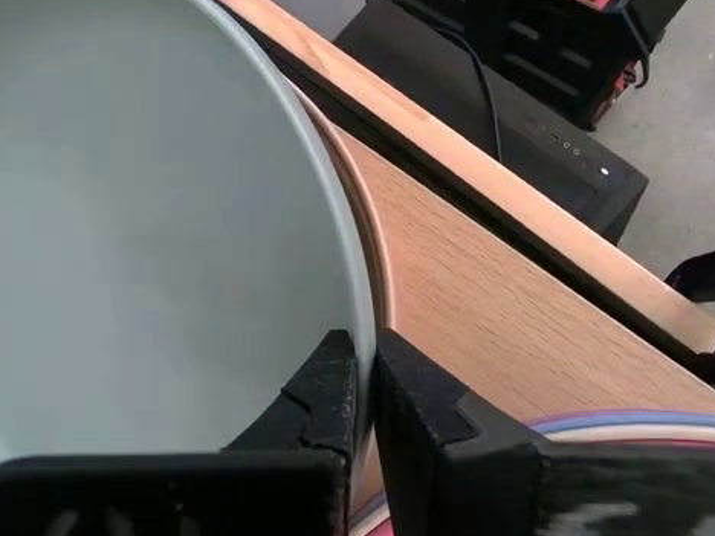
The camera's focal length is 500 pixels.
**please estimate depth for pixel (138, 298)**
0.143 m

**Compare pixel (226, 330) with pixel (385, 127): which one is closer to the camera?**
pixel (226, 330)

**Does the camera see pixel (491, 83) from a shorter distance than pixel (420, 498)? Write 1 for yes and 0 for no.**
0

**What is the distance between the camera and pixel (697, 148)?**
1.078 m

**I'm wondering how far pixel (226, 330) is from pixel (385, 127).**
0.222 m

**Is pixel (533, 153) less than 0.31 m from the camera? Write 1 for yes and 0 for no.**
0

